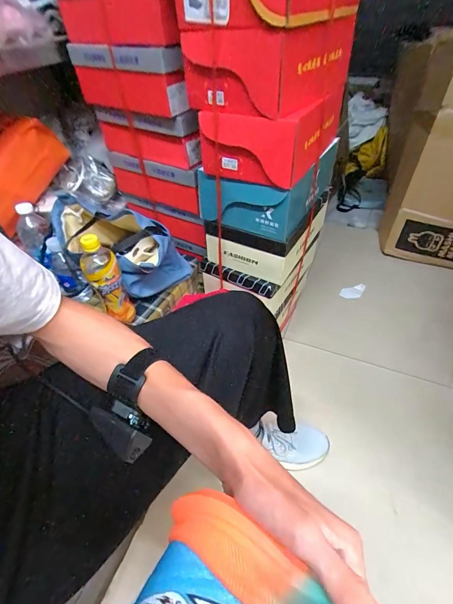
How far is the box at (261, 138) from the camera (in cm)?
63.0
